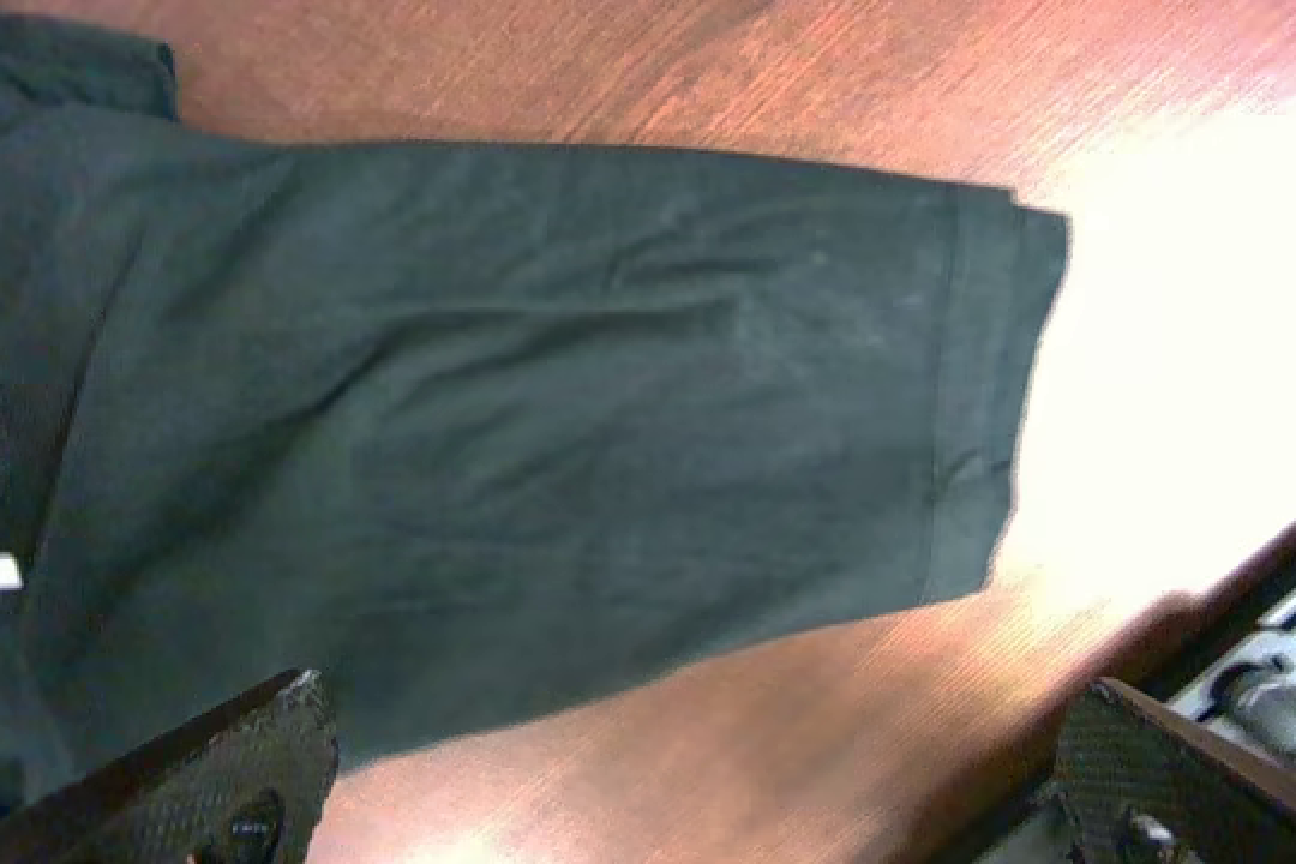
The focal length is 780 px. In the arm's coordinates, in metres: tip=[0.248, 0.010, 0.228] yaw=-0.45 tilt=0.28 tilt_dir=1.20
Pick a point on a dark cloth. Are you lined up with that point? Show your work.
Dark cloth: at (478, 423)
Where the gripper would land: (710, 427)
Gap right in the picture ≈ -0.099 m
Gap up in the picture ≈ 0.001 m
Picture right, in the arm's axes = (cos(yaw), sin(yaw)) = (cos(-0.45), sin(-0.45)) = (0.900, -0.435)
Picture up, in the arm's axes = (-sin(yaw), cos(yaw)) = (0.435, 0.900)
Move = gap right × picture right + gap up × picture up = -0.099 × (0.900, -0.435) + 0.001 × (0.435, 0.900) = (-0.089, 0.044) m
Goal = tip + move = (0.248, 0.010) + (-0.089, 0.044) = (0.159, 0.054) m
Length of the move = √((-0.089)² + 0.044²) = 0.099 m
Lined up (within 0.02 m)? 0.099 ≥ 0.02, so no
